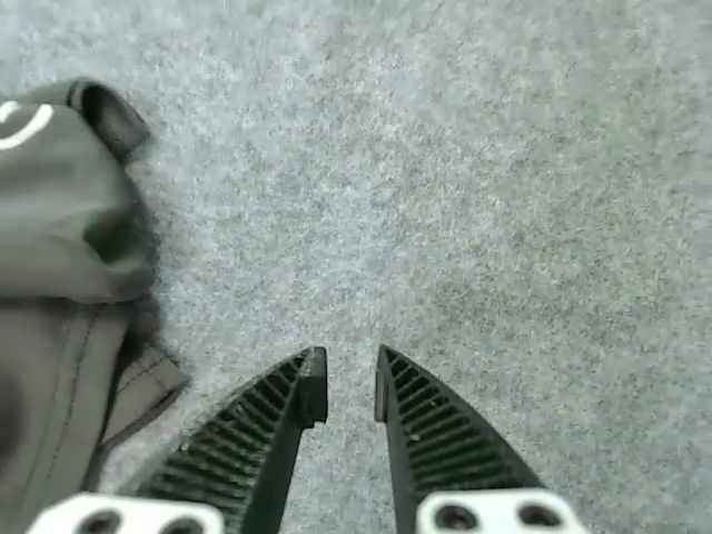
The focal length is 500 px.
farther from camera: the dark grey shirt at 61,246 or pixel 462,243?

Pixel 462,243

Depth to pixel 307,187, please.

About 19.5cm

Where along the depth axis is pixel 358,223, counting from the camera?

About 19.5cm

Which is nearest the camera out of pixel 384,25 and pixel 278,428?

Pixel 278,428

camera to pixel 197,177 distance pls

About 19.3cm

